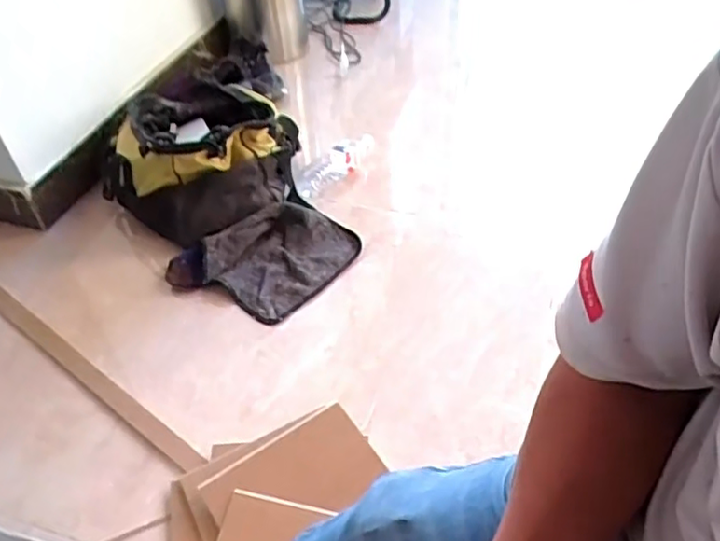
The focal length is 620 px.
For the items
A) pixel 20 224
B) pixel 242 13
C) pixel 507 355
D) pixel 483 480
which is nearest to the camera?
pixel 483 480

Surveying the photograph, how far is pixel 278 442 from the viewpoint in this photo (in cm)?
85.7

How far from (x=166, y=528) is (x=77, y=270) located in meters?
0.604

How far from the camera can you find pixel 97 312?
1.124 meters

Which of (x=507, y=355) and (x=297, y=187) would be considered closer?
(x=507, y=355)

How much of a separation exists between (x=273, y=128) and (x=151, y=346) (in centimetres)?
46.2

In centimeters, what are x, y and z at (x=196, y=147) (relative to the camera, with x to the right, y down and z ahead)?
(-29.0, -21.7, 110.0)

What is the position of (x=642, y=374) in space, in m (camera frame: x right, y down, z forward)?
(0.162, 0.060, 0.357)

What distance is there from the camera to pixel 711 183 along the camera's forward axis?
0.771 feet

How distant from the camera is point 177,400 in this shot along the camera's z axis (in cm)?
97.1

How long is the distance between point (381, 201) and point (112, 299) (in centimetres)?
55.2

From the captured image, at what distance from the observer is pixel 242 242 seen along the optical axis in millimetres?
1196

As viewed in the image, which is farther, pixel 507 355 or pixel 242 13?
pixel 242 13

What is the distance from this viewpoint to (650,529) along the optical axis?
0.409 m

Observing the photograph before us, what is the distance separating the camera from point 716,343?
0.836ft

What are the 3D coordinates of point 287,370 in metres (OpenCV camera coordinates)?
(-0.116, 0.161, 1.001)

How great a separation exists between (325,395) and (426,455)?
17.3cm

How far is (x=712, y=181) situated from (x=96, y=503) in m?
0.879

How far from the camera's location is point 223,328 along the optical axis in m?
1.066

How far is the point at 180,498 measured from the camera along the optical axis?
843 millimetres

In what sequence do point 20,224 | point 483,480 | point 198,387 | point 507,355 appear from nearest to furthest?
point 483,480 < point 198,387 < point 507,355 < point 20,224

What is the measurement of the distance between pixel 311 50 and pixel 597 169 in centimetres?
108.5

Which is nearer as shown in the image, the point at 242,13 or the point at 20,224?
the point at 20,224
